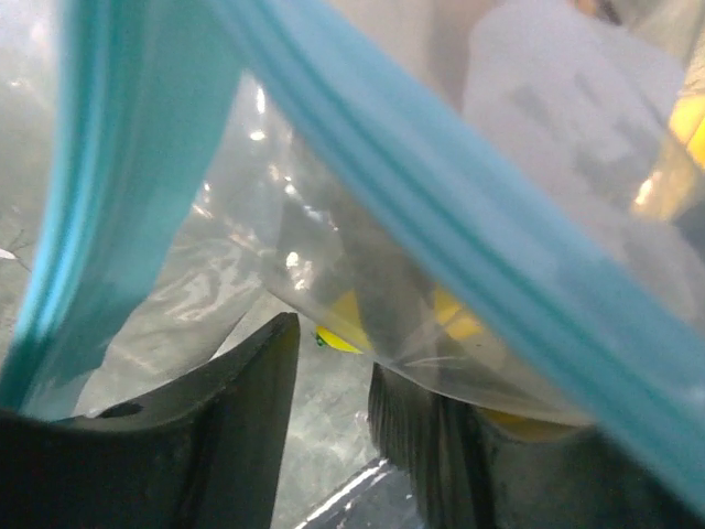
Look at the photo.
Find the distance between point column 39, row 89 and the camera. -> about 12.5 cm
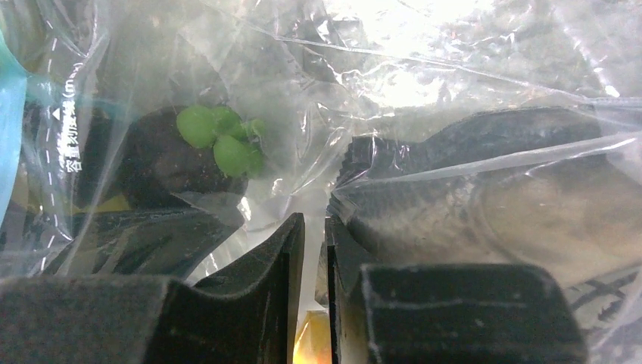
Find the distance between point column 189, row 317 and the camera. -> about 3.8 cm
